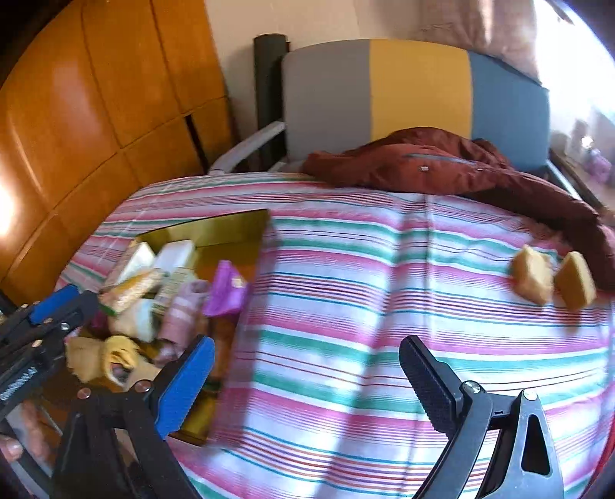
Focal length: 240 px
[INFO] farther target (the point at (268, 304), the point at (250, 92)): point at (250, 92)
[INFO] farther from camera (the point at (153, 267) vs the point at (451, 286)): point at (153, 267)
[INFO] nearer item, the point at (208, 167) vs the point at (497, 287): point at (497, 287)
